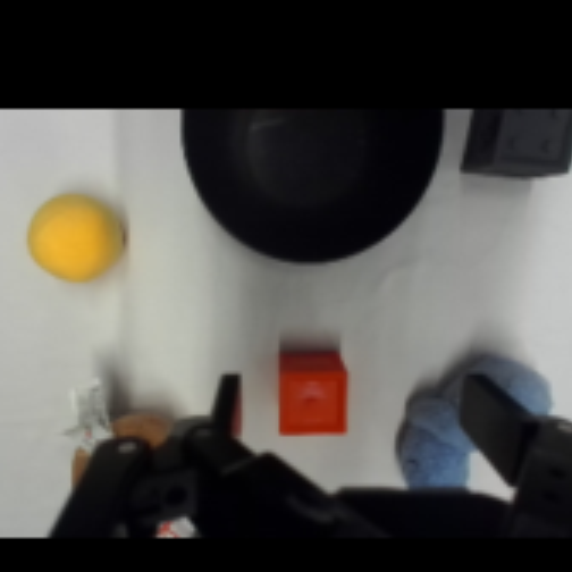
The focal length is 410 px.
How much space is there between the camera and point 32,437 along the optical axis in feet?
1.298

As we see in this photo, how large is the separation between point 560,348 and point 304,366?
0.797 feet

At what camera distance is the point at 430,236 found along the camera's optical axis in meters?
0.368

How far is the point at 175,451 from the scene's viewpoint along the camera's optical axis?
102mm

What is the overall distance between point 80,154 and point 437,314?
340mm

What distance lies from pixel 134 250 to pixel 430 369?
294 mm

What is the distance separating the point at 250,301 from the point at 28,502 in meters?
0.319

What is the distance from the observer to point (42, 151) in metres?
0.354

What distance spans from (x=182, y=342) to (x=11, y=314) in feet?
0.518

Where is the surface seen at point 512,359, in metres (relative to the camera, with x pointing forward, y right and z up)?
(0.385, 0.213, -0.070)

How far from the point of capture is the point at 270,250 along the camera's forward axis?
0.308 meters

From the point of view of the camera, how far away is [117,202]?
0.361 meters

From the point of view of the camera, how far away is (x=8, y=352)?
15.02 inches

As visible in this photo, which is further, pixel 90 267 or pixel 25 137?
pixel 25 137

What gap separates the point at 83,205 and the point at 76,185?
53 mm

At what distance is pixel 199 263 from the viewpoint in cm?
37.0

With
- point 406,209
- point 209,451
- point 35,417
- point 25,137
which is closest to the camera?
point 209,451

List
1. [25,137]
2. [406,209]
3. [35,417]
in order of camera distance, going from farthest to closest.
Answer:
[35,417]
[25,137]
[406,209]

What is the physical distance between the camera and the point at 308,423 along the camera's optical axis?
342 mm

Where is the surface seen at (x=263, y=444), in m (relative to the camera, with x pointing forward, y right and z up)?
(0.397, -0.022, -0.158)

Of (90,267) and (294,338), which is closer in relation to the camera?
(90,267)

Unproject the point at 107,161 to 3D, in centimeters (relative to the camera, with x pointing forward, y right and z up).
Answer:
(35.6, -15.0, 10.4)
